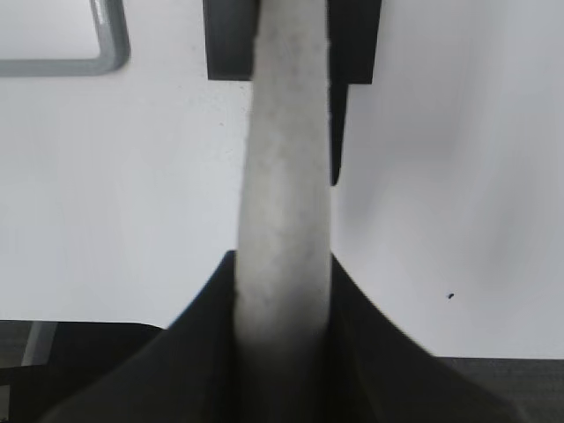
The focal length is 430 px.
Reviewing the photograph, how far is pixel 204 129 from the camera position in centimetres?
21.7

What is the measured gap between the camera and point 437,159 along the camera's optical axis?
0.226 m

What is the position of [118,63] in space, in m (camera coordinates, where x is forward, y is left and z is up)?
(0.199, 0.075, 0.060)

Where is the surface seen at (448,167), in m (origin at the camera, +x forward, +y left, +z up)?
(0.228, -0.086, 0.014)

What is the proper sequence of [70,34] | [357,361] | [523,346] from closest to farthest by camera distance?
[357,361], [70,34], [523,346]

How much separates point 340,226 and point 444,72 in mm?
96

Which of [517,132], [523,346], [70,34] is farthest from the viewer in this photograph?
[523,346]

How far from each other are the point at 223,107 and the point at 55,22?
79mm

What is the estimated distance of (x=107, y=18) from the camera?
187mm

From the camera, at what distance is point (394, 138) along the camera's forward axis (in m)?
0.220

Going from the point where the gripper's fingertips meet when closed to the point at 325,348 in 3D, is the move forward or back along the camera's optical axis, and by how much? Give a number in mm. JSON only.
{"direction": "back", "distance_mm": 33}

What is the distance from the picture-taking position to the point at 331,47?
0.194 m

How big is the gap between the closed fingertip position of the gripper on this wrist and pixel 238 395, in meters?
0.037

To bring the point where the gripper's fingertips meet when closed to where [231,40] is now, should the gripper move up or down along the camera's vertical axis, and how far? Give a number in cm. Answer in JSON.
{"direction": "up", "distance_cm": 9.4}

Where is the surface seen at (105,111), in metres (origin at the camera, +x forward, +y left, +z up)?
(0.212, 0.087, 0.041)

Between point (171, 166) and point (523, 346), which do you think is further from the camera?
point (523, 346)

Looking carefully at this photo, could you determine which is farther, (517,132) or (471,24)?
(517,132)

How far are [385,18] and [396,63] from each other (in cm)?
2.0

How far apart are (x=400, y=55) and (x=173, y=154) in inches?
4.77

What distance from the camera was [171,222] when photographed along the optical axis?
0.245 m

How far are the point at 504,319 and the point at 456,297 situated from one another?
0.039m

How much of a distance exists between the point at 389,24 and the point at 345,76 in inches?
1.14

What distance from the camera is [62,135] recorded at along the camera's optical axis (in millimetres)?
218

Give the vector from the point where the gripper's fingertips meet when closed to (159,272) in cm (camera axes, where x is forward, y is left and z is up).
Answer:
(14.2, 7.4, -2.1)

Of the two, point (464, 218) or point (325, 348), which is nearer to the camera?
point (325, 348)

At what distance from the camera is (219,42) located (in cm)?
19.2

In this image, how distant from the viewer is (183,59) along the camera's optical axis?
0.200m
